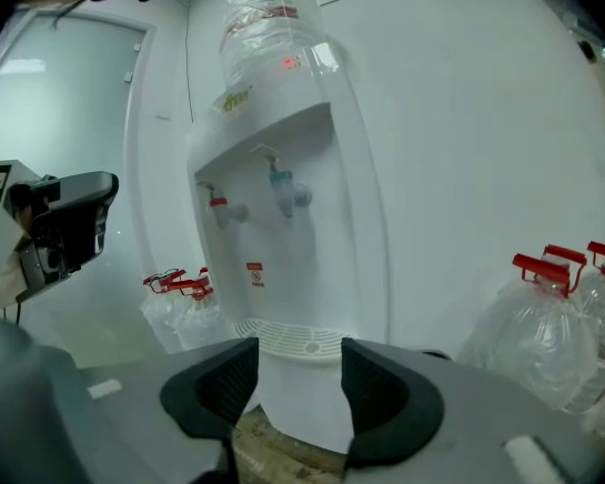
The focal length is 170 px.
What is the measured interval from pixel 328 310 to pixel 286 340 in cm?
7.8

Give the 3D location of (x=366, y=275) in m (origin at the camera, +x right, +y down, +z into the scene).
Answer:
(0.070, 0.036, 0.173)

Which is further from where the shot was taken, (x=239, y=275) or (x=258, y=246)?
(x=239, y=275)

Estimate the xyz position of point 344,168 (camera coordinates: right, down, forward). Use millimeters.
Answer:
(43, -75, 163)

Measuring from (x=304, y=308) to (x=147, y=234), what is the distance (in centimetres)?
84.4

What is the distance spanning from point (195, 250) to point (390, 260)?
85.9 cm

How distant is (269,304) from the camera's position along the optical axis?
274mm

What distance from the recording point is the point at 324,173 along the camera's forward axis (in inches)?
7.71

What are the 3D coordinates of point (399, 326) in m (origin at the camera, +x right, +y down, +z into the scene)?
(0.272, 0.232, 0.398)

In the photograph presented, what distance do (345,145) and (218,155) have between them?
0.18 m

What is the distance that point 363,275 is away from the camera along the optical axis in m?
0.17

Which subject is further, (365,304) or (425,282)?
(425,282)

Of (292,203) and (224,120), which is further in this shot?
(224,120)

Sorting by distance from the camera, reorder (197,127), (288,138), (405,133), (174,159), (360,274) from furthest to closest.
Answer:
(174,159) > (405,133) > (197,127) > (288,138) > (360,274)

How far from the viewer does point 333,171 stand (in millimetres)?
190

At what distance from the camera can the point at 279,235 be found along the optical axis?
24.2cm

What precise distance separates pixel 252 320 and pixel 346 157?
0.30 metres

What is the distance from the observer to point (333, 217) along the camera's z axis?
202 millimetres

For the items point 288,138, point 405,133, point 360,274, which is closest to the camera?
point 360,274

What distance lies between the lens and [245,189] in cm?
25.2

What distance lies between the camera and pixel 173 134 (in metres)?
0.73

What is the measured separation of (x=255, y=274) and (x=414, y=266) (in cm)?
37.5

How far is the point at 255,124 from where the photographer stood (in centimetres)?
18.7
